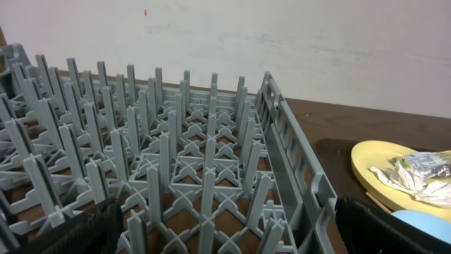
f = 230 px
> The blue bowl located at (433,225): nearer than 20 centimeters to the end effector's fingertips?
No
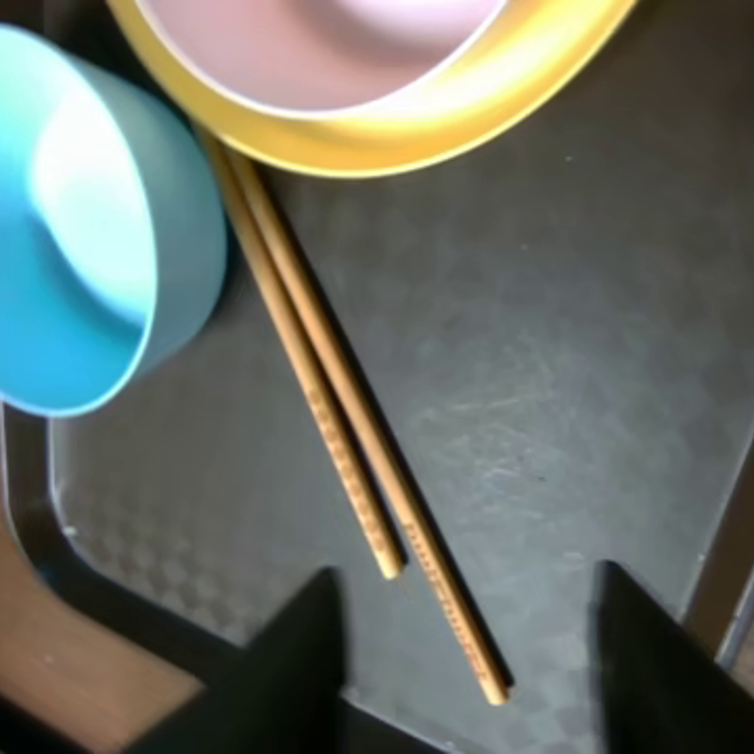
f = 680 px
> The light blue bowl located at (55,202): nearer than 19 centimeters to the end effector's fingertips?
No
